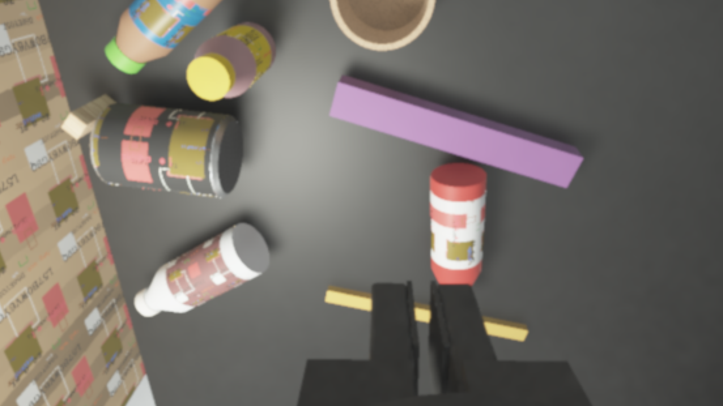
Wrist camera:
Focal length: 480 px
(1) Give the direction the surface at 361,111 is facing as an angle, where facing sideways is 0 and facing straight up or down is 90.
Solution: about 90 degrees
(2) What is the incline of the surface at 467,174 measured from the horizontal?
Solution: about 90 degrees
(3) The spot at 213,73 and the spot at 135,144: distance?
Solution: about 11.5 centimetres
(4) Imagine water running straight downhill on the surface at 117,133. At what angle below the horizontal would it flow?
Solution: about 40 degrees
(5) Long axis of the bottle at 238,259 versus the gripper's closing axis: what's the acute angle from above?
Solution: about 32 degrees
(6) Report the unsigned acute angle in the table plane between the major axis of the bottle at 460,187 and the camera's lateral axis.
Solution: about 86 degrees
